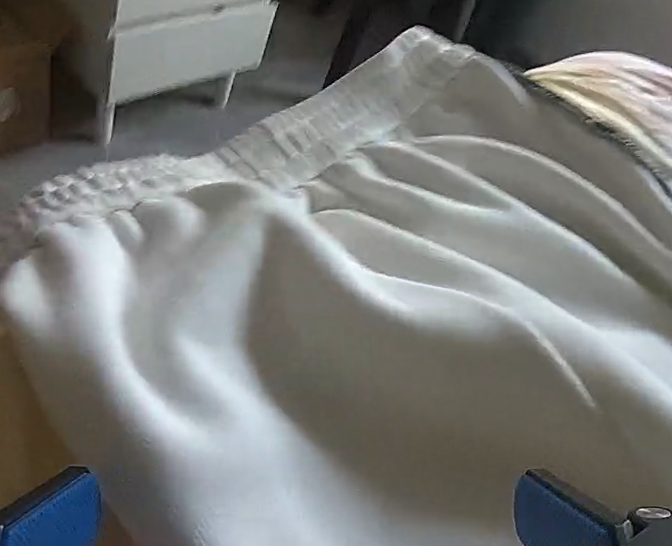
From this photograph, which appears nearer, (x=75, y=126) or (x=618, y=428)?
(x=618, y=428)

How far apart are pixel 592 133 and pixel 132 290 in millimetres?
269

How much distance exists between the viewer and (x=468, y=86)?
1.194 feet

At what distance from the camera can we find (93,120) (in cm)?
122.0

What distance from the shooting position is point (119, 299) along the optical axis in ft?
0.628

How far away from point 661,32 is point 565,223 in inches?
61.23

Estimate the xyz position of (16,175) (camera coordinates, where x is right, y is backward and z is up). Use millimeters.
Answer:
(-588, -1078, 188)

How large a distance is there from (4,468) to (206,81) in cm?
127.4

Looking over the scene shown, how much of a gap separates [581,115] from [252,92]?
1183mm

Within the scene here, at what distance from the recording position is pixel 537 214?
1.003 feet

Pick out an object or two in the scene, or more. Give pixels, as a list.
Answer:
- elastic waistband (235, 147)

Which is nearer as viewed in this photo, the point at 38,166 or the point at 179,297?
the point at 179,297

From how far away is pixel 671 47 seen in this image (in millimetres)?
1504

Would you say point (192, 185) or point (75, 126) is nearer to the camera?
point (192, 185)

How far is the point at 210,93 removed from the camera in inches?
54.12

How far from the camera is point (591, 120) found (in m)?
0.345

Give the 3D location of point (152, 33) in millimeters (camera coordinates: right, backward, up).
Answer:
(-319, -1054, 429)

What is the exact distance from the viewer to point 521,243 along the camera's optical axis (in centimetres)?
29.5
